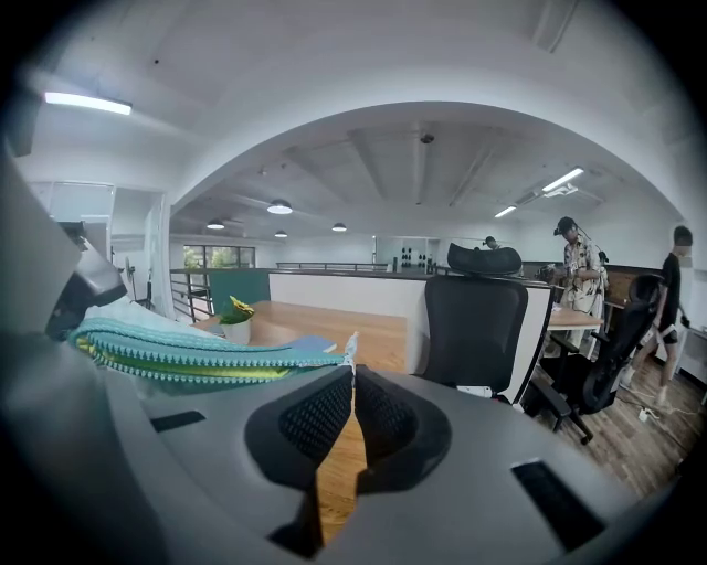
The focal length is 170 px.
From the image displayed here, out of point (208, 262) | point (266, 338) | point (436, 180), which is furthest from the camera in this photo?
point (208, 262)

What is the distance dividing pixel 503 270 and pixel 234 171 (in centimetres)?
259.9

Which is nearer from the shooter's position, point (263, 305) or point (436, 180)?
point (263, 305)

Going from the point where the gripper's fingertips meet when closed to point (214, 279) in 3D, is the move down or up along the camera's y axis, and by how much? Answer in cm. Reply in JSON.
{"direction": "up", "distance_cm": 8.2}

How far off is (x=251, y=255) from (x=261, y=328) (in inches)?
246.65

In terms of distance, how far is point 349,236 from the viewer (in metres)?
5.69

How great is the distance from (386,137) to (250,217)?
5062mm

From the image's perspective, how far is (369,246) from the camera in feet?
18.43

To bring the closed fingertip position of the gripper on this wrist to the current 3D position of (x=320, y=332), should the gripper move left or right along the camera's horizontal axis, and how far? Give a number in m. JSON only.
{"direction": "left", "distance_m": 0.142}

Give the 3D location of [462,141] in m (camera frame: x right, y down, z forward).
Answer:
(1.938, -2.589, 2.185)

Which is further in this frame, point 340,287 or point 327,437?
point 340,287

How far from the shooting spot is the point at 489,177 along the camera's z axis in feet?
9.47

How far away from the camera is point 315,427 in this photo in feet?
0.22

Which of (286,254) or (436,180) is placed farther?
(286,254)

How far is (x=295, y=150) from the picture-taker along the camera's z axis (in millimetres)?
2691

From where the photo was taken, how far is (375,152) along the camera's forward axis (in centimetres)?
294.5

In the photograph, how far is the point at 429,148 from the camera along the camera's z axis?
260.7cm

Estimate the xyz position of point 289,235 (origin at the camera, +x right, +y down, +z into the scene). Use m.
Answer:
(-2.464, -1.771, 5.837)

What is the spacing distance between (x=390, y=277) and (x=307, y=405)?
2.744 feet

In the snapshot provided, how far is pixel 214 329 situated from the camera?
60.0 centimetres

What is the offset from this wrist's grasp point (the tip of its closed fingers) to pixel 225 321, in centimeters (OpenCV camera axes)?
(-44.8, 8.2, 38.2)

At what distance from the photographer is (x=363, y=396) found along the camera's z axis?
3.61 inches

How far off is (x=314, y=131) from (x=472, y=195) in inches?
192.50

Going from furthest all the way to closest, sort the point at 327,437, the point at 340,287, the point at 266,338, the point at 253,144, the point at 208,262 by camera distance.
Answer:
1. the point at 208,262
2. the point at 253,144
3. the point at 340,287
4. the point at 266,338
5. the point at 327,437

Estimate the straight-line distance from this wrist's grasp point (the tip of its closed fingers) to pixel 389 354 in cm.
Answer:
47.7

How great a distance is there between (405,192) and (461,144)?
2.39m

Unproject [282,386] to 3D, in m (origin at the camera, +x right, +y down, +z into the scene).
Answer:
(-0.038, 0.053, 0.073)
